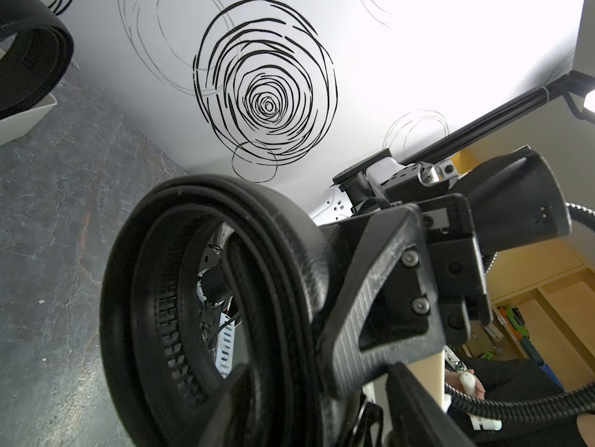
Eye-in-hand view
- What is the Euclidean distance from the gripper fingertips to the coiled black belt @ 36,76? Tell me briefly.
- About 414 mm.
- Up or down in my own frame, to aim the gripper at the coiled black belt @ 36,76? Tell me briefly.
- Go up.
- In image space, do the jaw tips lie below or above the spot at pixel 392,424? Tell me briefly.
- The jaw tips appear above the spot at pixel 392,424 in the image.
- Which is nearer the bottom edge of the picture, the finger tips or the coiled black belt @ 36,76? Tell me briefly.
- The finger tips are nearer the bottom of the picture than the coiled black belt @ 36,76.
